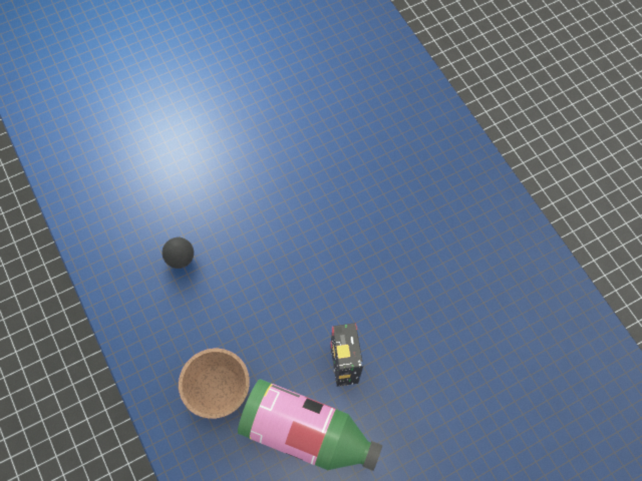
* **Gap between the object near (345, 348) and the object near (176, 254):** 203 mm
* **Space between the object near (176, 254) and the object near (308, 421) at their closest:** 177 mm
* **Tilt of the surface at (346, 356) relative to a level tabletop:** 0 degrees
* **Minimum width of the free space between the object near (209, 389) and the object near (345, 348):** 101 mm
